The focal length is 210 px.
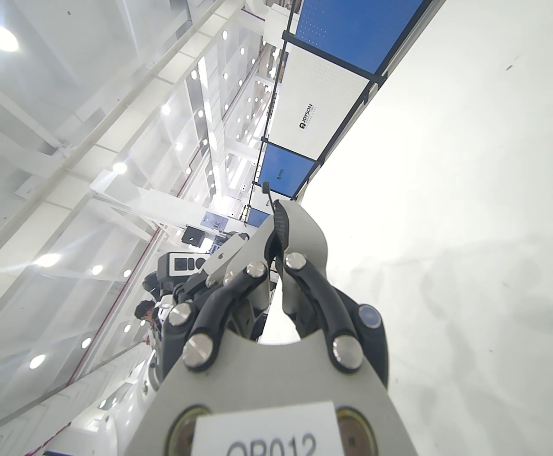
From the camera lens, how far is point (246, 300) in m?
0.08

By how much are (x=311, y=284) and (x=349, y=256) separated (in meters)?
0.20

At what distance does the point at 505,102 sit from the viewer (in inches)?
5.37

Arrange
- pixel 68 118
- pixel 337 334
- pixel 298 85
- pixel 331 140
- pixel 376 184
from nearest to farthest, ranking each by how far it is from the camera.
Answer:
pixel 337 334, pixel 376 184, pixel 298 85, pixel 331 140, pixel 68 118

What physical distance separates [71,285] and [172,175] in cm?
329.7

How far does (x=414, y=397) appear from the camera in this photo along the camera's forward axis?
12.3 cm

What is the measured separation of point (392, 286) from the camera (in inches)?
6.86

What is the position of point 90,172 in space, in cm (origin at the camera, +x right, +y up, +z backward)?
(-337.3, 80.4, -336.0)

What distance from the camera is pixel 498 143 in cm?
13.2

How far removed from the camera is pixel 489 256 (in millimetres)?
114

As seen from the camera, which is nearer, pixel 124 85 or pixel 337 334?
pixel 337 334

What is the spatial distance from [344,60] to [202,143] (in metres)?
5.04

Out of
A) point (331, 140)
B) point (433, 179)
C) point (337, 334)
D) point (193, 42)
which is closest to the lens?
point (337, 334)

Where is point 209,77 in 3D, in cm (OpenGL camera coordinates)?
(-185.0, 361.8, -498.8)

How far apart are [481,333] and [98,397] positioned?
7178 mm

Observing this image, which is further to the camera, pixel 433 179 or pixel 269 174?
pixel 269 174

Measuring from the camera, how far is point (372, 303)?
0.19 m

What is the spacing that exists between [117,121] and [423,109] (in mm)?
5016

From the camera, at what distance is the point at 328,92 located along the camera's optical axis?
2226mm

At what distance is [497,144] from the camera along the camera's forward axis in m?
0.13

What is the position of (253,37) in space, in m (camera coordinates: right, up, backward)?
(-0.831, 5.499, -5.888)

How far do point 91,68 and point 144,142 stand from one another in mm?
1380

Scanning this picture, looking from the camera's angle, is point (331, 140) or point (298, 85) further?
point (331, 140)
